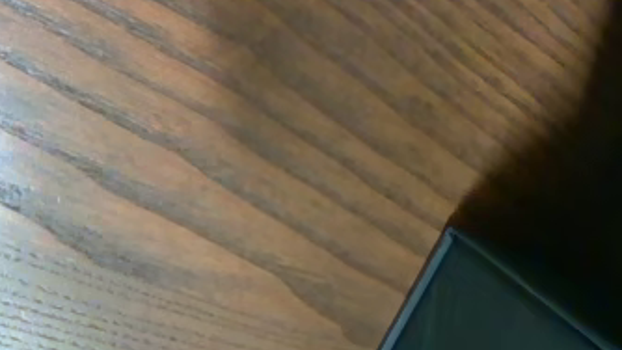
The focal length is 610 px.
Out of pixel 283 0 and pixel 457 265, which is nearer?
pixel 283 0

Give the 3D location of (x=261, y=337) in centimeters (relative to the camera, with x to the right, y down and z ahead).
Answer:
(-1.5, 5.2, 19.0)

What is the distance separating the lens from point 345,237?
18.7 cm

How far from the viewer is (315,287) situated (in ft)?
0.622

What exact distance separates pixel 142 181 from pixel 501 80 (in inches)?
4.33

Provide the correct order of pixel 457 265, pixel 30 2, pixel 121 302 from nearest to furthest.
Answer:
pixel 30 2, pixel 121 302, pixel 457 265

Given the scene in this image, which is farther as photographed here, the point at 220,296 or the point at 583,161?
the point at 583,161

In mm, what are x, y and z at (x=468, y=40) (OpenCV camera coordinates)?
(46, -39, 177)

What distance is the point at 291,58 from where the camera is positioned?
0.163m

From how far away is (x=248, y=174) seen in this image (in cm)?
17.0

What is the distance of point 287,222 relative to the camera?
7.05 inches

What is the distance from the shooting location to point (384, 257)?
19.4cm

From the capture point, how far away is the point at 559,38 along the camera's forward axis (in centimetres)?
18.6

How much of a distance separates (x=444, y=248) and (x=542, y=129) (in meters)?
0.051

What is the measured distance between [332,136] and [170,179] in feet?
0.152

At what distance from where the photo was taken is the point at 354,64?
169 millimetres

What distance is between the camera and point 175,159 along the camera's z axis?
16.3 centimetres

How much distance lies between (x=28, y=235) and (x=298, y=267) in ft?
0.246

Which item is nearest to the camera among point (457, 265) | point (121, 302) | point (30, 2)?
point (30, 2)

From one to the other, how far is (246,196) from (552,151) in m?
0.104

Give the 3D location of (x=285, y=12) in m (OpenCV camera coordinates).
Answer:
(-0.006, -0.041, 0.159)

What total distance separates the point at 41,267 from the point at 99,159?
0.110 feet
